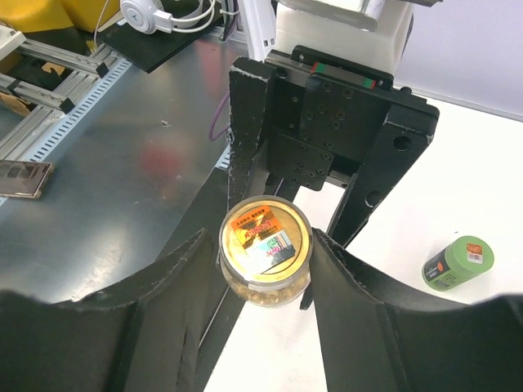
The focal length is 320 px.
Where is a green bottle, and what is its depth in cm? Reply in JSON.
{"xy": [467, 257], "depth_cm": 39.8}
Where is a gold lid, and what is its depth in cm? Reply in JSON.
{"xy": [265, 234], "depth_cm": 13.3}
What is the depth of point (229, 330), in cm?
47.1
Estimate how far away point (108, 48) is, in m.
0.793
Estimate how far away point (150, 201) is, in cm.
57.7
